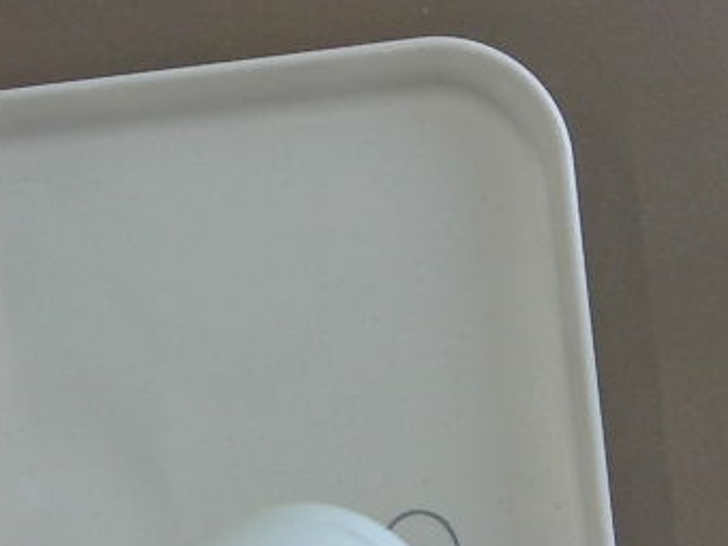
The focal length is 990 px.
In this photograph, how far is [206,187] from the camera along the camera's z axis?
0.270m

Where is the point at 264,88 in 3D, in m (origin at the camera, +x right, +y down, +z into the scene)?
(-0.027, -0.050, 0.265)

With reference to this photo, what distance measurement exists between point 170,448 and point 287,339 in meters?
0.044

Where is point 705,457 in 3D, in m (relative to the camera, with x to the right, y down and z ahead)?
(0.087, 0.047, 0.255)

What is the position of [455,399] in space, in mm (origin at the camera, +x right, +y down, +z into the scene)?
(24, 33, 262)

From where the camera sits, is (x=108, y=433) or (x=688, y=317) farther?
(x=108, y=433)

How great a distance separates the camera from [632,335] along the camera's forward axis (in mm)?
257

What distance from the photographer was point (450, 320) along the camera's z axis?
262mm

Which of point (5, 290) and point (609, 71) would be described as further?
point (5, 290)

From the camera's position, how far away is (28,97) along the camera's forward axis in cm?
27.2

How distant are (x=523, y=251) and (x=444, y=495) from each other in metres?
0.068

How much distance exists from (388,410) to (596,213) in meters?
0.075

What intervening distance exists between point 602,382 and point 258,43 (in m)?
0.129

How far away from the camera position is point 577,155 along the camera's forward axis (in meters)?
0.257

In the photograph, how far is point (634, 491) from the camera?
25.7 cm

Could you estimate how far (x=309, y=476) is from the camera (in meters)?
0.268

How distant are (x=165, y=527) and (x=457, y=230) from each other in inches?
4.46

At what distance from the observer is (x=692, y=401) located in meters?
0.255

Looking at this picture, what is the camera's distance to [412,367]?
0.264 metres

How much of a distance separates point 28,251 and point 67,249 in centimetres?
1.1
